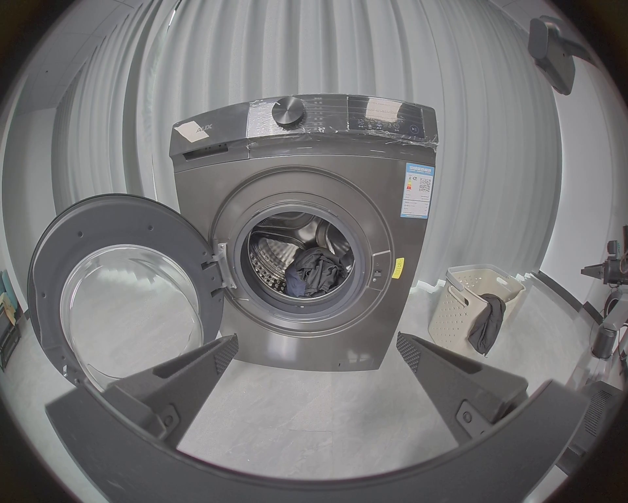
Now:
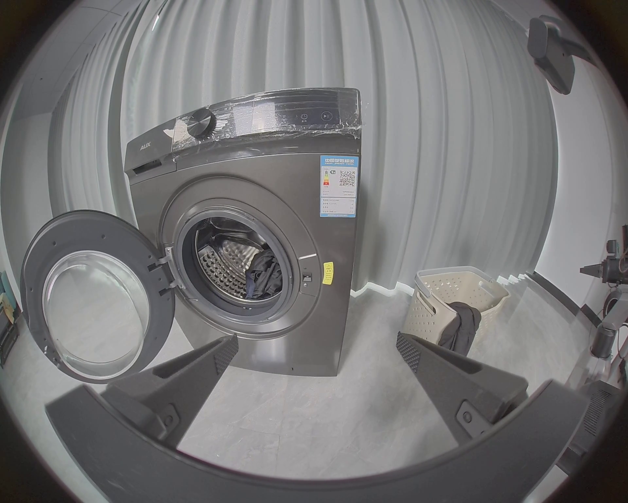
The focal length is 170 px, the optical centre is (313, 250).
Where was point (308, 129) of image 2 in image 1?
[400, 138]
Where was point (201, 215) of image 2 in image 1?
[276, 209]
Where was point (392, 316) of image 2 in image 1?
[417, 311]
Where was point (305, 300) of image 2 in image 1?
[370, 294]
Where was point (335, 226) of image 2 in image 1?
[411, 225]
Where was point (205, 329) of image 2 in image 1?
[253, 329]
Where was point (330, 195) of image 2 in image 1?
[410, 198]
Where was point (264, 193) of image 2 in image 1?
[350, 191]
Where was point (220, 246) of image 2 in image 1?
[257, 244]
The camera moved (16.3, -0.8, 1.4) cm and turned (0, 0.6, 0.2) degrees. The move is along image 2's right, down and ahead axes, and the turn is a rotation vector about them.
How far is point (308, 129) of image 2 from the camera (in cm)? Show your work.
Same point in image 1: (400, 138)
Lens distortion: too large to triangulate
Depth by eye ~ 24.2 cm
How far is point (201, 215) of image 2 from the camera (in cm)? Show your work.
Same point in image 1: (276, 209)
Lens distortion: too large to triangulate
Depth by eye ~ 32.8 cm
